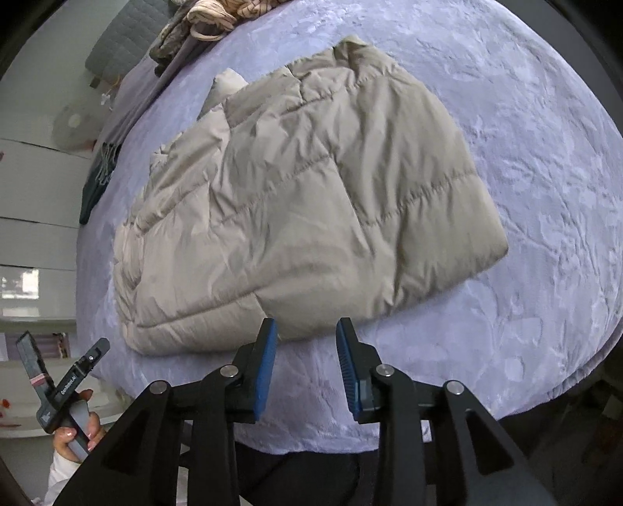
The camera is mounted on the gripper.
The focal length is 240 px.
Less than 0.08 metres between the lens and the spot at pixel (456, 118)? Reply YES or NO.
NO
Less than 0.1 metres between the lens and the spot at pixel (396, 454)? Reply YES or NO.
YES
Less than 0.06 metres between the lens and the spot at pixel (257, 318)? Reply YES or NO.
NO
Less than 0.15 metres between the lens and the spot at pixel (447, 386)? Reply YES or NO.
YES
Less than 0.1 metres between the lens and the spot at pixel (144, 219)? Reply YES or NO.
NO
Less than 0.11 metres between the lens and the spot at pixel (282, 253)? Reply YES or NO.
NO
